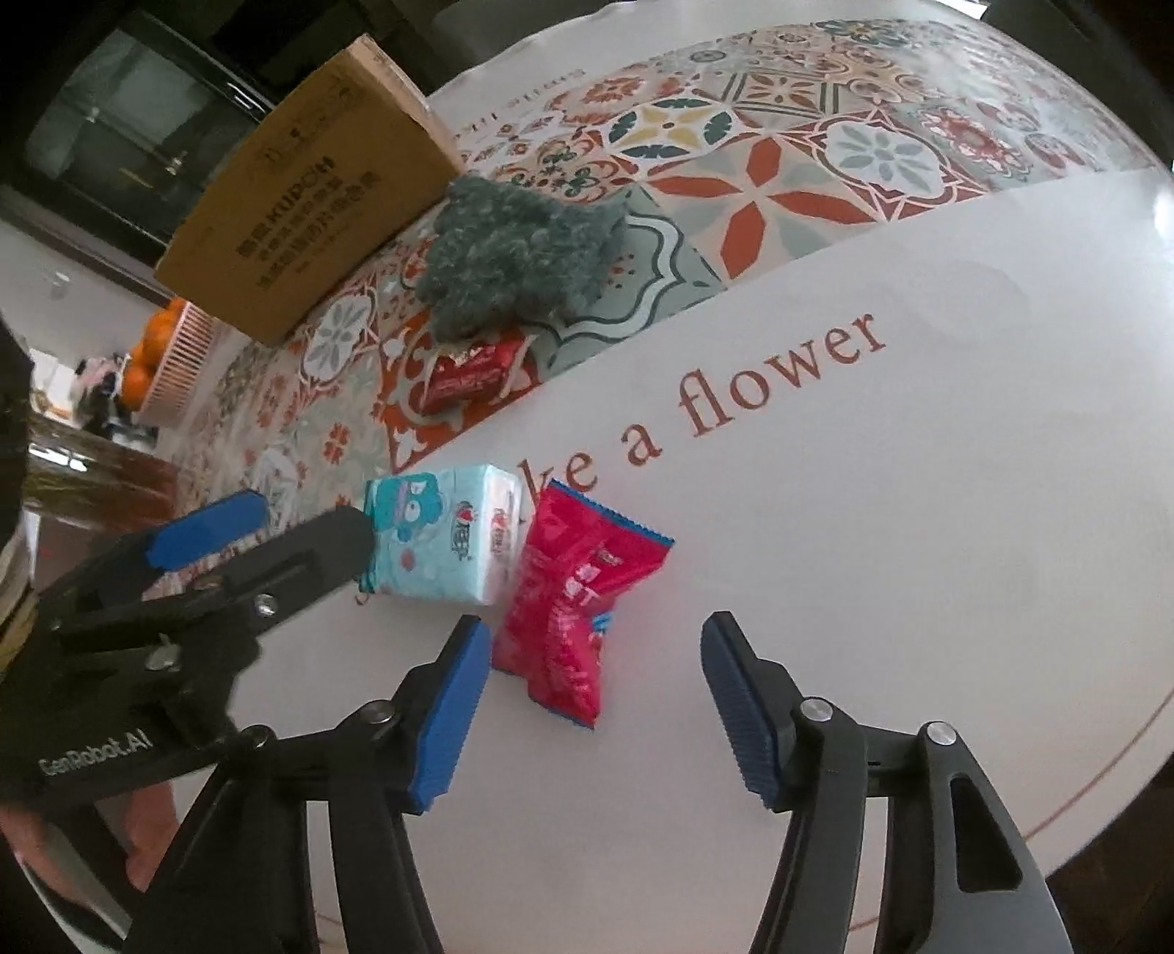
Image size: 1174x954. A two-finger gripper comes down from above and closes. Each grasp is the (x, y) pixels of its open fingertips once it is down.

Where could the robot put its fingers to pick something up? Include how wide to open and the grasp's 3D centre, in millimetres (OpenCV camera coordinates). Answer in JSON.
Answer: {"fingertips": [[419, 409], [550, 368]], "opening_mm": 75, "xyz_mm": [-54, -54, 202]}

